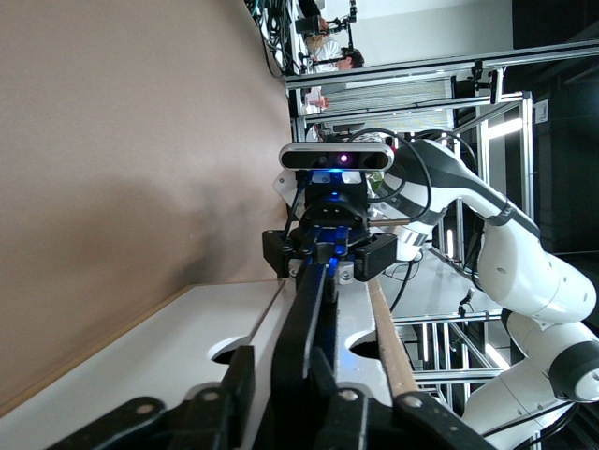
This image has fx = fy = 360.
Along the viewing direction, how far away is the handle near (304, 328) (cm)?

roughly 14.7 cm

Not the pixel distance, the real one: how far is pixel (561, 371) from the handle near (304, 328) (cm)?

roughly 60.0 cm

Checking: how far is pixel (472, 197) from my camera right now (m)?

roughly 0.526 m

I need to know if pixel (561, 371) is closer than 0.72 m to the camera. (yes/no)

yes

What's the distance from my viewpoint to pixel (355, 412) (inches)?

roughly 4.2 in

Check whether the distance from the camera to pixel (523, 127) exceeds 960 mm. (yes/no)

yes

